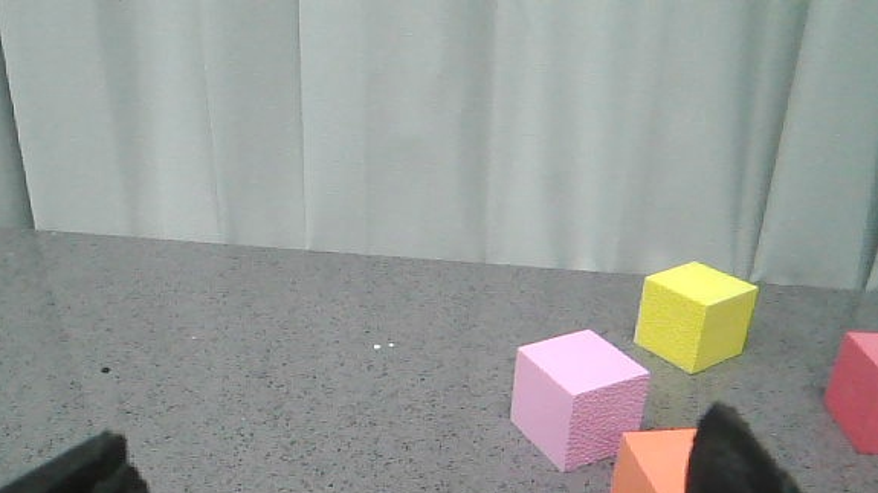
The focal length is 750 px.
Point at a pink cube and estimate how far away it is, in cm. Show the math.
Pixel: (581, 389)
Opposite edges: (532, 440), (615, 347)
Apparent size = √((615 − 532)² + (440 − 347)²) = 125 px
Real size ≈ 8.2 cm
Distance from the camera = focal length × real size / apparent size = 750 × 8.2 / 125 = 49.2 cm
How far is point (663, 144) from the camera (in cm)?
68.4
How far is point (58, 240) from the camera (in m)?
0.77
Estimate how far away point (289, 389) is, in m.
0.55
